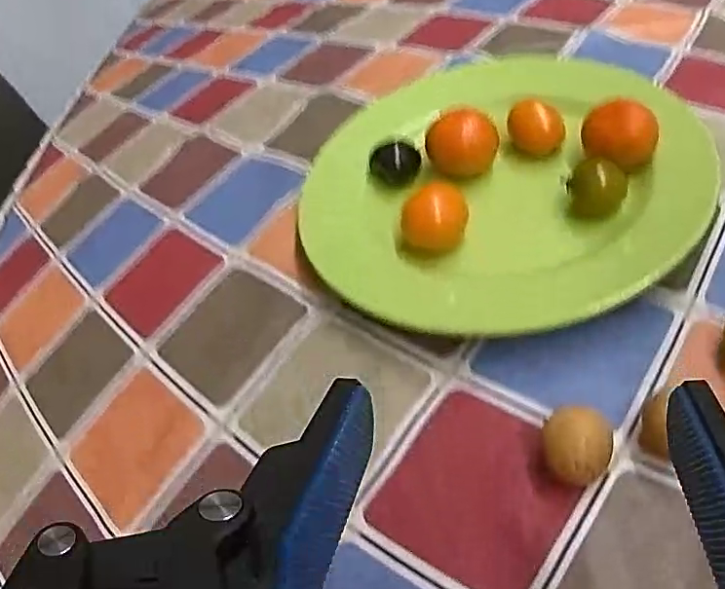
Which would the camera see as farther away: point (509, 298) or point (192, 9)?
point (192, 9)

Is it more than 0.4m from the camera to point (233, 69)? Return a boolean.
True

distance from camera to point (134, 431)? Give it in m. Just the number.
0.279

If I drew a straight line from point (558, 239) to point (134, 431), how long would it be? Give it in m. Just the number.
0.228

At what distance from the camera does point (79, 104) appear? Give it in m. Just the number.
0.615

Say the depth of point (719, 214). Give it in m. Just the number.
0.255

